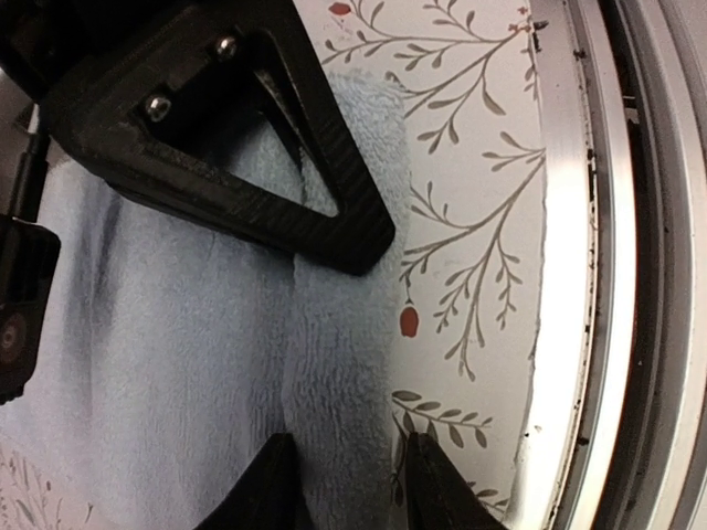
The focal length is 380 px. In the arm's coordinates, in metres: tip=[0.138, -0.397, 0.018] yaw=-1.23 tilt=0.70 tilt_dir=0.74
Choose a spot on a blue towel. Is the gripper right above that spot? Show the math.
Blue towel: at (194, 342)
Going straight down, the gripper lands at: (355, 446)
Gap right in the image ≈ -0.058 m
Gap up in the image ≈ 0.028 m
Image right, in the arm's axes = (cos(yaw), sin(yaw)) = (cos(-1.23), sin(-1.23)) = (0.334, -0.942)
Image up, in the arm's axes = (-sin(yaw), cos(yaw)) = (0.942, 0.334)
Move = gap right × image right + gap up × image up = -0.058 × (0.334, -0.942) + 0.028 × (0.942, 0.334) = (0.007, 0.064) m
Target = tip + move = (0.138, -0.397) + (0.007, 0.064) = (0.145, -0.333) m
Length of the move = √(0.007² + 0.064²) = 0.064 m
Lined up (within 0.02 m)? 0.064 ≥ 0.02, so no
